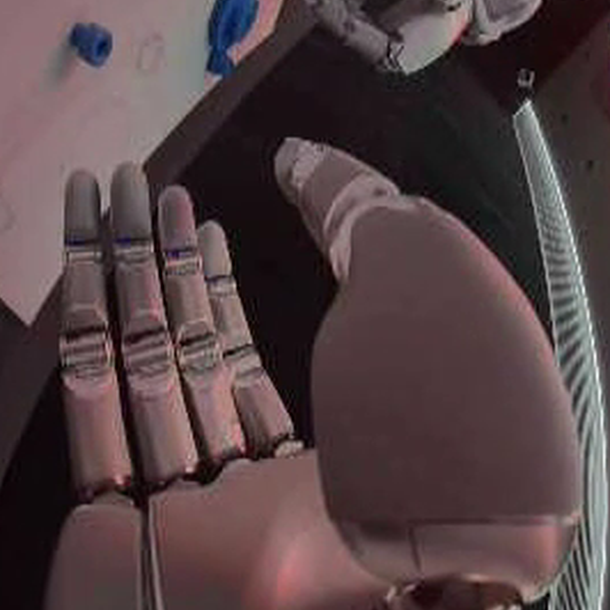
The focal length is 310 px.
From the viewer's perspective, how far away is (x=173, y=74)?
195 mm

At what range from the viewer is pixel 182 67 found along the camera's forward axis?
8.00 inches

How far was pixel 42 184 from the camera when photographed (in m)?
0.12

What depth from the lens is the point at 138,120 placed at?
7.33 inches

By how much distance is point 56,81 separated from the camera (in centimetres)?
9.2

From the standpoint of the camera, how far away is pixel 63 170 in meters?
0.13

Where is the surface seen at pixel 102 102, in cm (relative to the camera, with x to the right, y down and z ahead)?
(-11.4, -8.9, 13.4)

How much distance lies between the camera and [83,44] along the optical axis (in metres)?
0.08

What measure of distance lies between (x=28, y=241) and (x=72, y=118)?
0.201 ft

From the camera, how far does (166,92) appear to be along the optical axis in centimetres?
20.1

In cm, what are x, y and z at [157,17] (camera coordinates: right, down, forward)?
(-8.7, -13.2, 13.4)

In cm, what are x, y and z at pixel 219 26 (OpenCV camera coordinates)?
(-6.9, -17.6, 19.8)

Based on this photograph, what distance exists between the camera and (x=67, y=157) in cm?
13.0
